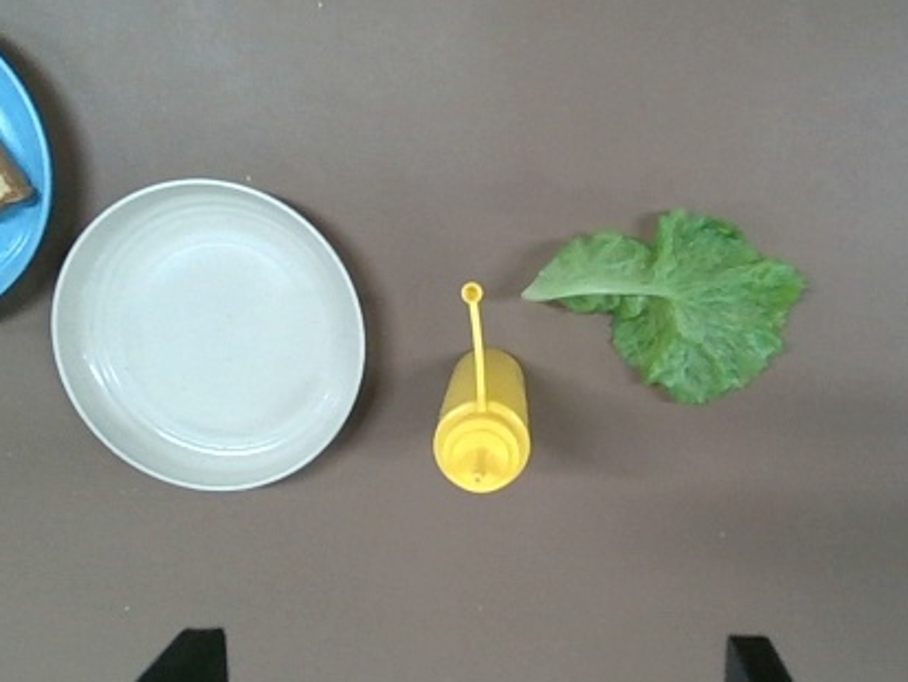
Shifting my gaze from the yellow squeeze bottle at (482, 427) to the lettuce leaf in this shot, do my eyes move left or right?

right

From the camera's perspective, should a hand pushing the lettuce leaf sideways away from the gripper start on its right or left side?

left

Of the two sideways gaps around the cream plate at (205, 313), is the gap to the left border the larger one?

no

